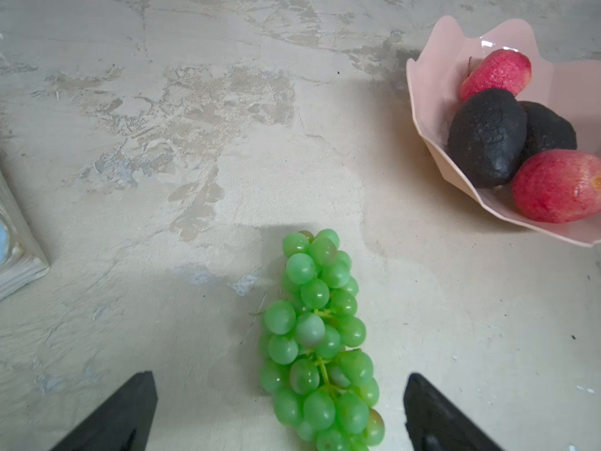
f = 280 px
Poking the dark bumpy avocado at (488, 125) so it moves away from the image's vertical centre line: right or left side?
left
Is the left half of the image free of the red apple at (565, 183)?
yes
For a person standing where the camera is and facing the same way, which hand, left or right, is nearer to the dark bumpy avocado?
right
